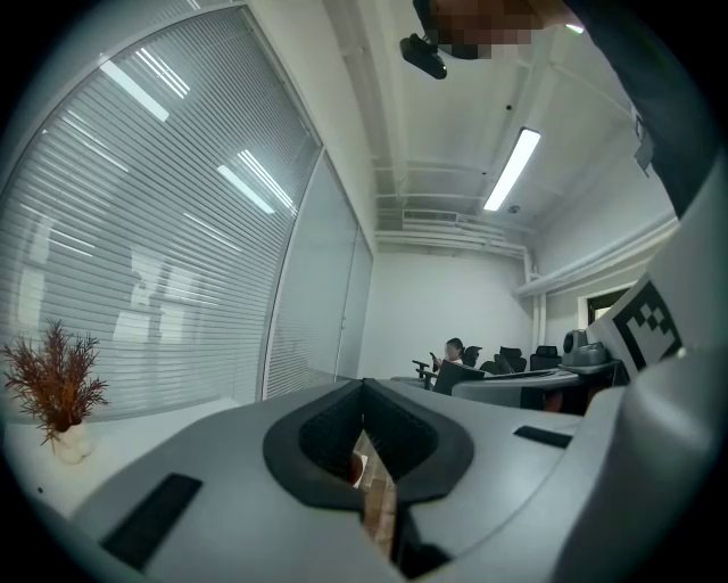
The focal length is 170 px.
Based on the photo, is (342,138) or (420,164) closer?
(342,138)

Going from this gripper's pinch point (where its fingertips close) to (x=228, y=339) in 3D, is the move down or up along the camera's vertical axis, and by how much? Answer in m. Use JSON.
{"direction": "down", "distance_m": 0.144}

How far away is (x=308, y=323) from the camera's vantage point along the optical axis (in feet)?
3.887

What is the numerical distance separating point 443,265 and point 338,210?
2321 mm

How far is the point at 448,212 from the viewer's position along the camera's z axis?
2421 millimetres

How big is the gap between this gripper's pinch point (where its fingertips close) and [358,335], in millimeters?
2565

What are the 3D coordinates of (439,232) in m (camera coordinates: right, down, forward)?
(1.269, -1.003, 2.710)

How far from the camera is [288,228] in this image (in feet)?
2.878

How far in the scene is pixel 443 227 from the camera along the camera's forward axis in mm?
2640

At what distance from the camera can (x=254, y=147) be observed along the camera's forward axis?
546mm

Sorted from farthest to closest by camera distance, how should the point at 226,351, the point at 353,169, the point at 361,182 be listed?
the point at 361,182 → the point at 353,169 → the point at 226,351

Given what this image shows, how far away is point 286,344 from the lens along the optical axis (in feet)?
3.112

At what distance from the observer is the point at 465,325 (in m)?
2.737

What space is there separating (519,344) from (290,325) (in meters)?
3.745

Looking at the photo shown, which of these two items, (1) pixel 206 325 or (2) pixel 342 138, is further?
(2) pixel 342 138

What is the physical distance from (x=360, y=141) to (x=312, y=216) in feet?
4.970

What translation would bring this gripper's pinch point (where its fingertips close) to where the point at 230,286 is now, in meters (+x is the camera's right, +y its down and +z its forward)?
(-0.546, -0.074, 0.473)

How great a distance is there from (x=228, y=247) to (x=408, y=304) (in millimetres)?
2743

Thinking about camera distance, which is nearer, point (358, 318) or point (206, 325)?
point (206, 325)

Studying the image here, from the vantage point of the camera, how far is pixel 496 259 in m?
2.927

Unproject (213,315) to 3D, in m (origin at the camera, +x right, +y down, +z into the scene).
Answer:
(-0.564, 0.091, 0.512)

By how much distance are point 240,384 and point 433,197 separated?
3.499 metres

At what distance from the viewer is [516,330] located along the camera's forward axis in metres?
2.564

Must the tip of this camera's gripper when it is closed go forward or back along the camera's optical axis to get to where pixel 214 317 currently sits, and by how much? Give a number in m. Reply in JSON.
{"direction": "forward", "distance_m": 0.408}

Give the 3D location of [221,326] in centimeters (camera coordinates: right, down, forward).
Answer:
(-56.0, 13.5, 54.7)

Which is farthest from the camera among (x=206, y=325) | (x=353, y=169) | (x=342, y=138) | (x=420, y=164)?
(x=420, y=164)

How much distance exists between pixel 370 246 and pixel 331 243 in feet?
4.567
